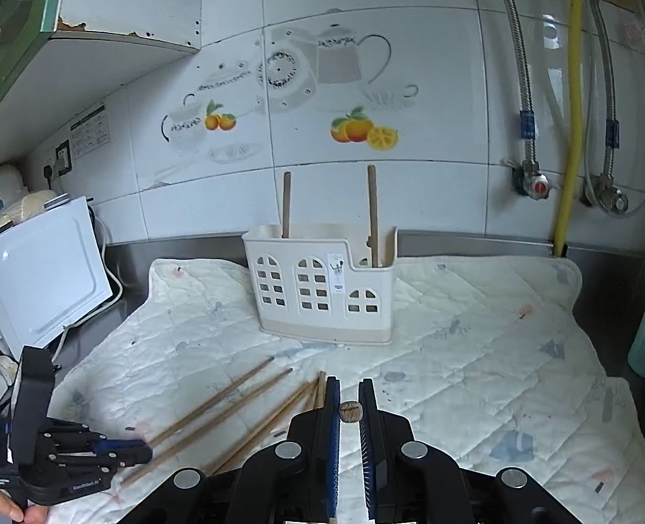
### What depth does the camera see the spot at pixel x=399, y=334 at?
around 42.6 cm

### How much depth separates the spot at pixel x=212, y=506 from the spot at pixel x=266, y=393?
around 28.8 cm

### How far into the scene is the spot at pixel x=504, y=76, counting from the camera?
around 36.1 cm

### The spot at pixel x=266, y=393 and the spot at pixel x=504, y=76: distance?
around 53.0 cm

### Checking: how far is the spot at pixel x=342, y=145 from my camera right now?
around 47.4 cm

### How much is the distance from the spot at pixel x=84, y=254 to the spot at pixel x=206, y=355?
around 41.6 cm

